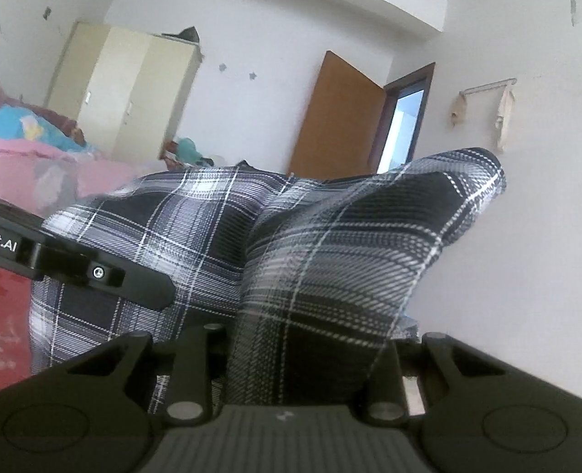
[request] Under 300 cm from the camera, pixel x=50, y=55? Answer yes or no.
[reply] Yes.
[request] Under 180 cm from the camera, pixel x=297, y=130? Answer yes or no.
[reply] No.
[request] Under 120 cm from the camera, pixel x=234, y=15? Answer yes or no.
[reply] No.
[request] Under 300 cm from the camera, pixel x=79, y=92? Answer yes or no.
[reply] Yes.
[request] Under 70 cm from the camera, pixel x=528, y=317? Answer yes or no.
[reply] No.
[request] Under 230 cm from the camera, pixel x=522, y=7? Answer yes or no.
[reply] Yes.
